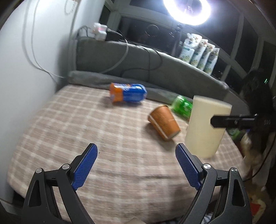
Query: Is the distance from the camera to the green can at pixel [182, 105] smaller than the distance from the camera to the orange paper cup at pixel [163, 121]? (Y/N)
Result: N.
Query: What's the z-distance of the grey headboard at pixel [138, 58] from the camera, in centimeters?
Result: I'd say 40.4 cm.
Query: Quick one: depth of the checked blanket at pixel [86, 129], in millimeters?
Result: Depth: 243 mm.
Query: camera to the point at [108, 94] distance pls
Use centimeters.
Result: The camera is 39.8 cm from the point at [108, 94].
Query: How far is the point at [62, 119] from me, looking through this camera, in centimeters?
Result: That's 24.0 cm.
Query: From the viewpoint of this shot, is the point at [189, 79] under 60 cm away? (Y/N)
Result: Y.
